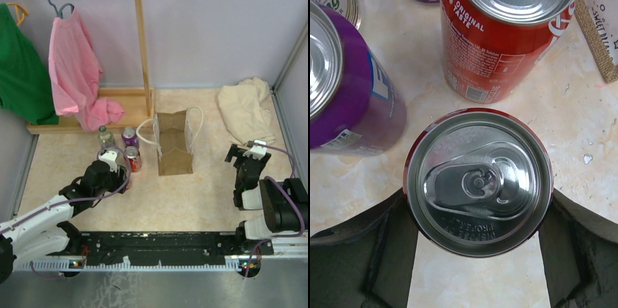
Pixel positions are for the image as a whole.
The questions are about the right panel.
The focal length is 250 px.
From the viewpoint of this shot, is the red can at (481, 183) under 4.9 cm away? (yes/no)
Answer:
no
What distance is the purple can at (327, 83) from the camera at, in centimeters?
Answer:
It's about 9.4 cm away.
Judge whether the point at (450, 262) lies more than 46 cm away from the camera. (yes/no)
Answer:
no
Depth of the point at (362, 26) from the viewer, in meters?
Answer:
It's 0.210 m away.
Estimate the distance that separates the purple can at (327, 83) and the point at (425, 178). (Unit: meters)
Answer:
Approximately 0.051 m.
